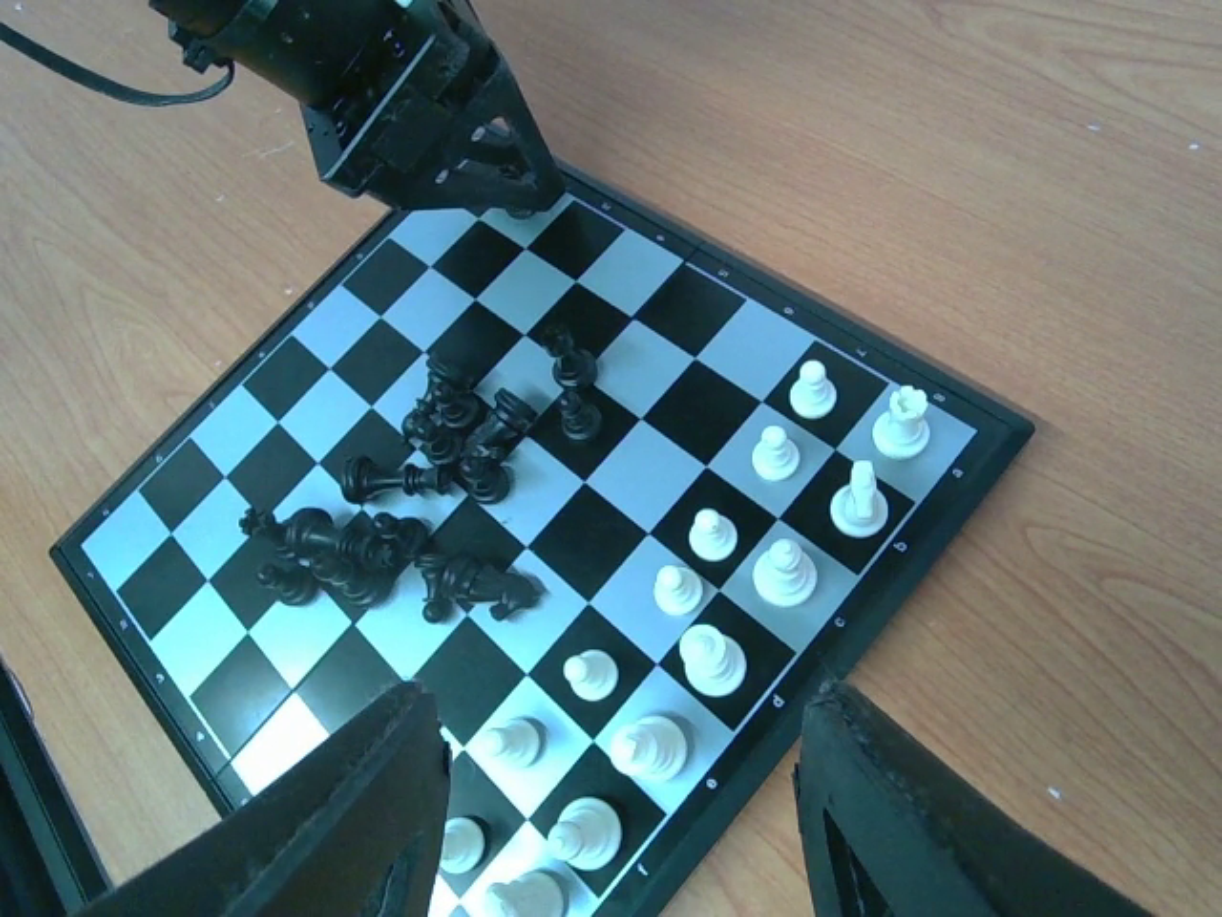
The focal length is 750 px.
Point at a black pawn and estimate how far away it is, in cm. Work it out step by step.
Pixel: (294, 583)
Opposite edges: (260, 583), (317, 587)
Span in the image = √((317 - 260)² + (587 - 583)²) = 57 px
Real span ≈ 2.1 cm
Distance = focal length × real span / span in the image = 750 × 2.1 / 57 = 27.6 cm
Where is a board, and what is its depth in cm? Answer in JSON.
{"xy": [697, 335], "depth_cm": 28.8}
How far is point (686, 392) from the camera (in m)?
0.279
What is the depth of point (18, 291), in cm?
42.4
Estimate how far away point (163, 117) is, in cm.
45.7
